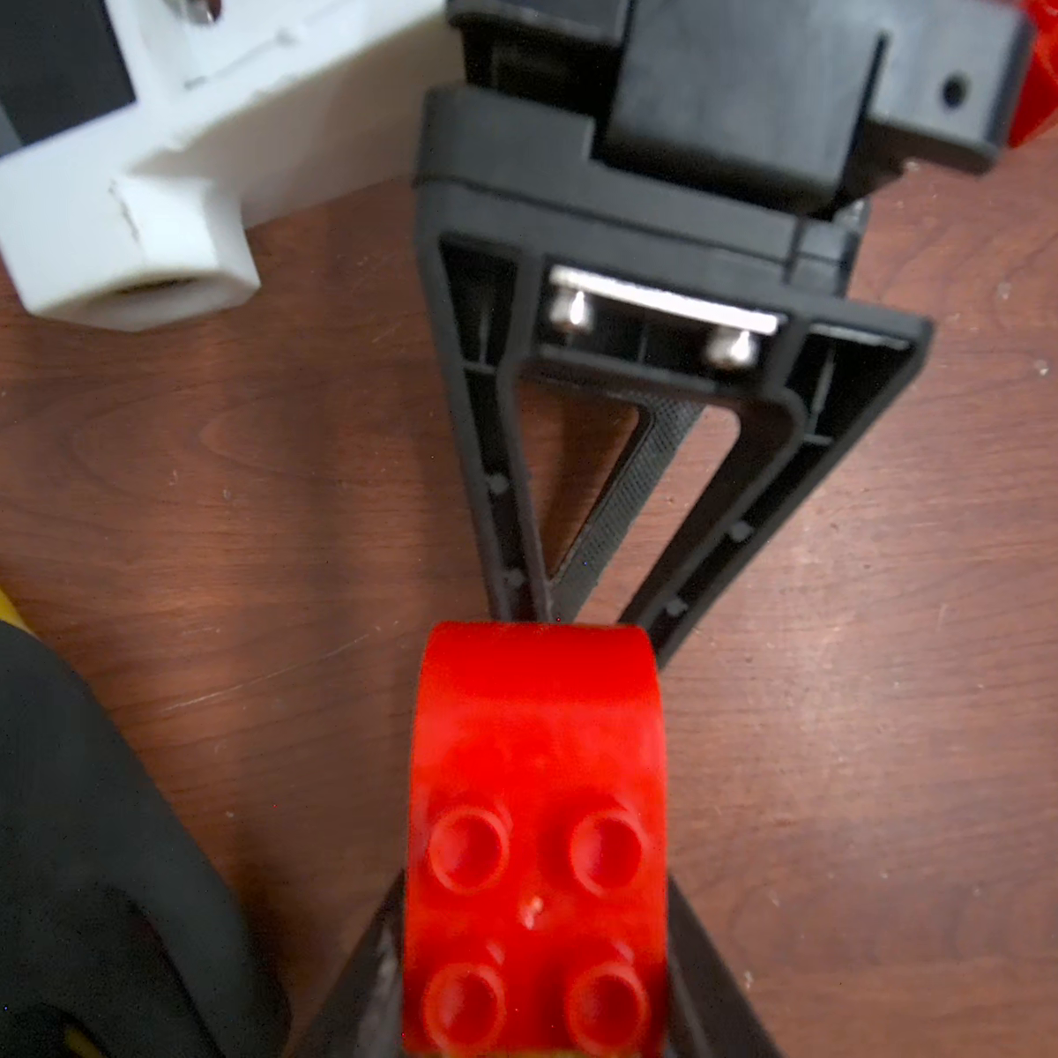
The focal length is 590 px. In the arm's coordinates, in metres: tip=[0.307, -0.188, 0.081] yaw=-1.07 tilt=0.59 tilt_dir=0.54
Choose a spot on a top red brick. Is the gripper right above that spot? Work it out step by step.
Top red brick: at (533, 778)
Where the gripper would land: (538, 881)
Error right in the picture ≈ 0.000 m
Error up in the picture ≈ 0.021 m
Picture right, in the arm's axes = (cos(yaw), sin(yaw)) = (cos(-1.07), sin(-1.07)) = (0.480, -0.877)
Picture up, in the arm's axes = (-sin(yaw), cos(yaw)) = (0.877, 0.480)
Move = error right · picture right + error up · picture up = 0.000 · (0.480, -0.877) + 0.021 · (0.877, 0.480) = (0.018, 0.010) m
Target = tip + move = (0.307, -0.188) + (0.018, 0.010) = (0.325, -0.178) m
Distance to move = √(0.018² + 0.010²) = 0.021 m
Lined up (within 0.02 m)? 0.021 ≥ 0.02, so no
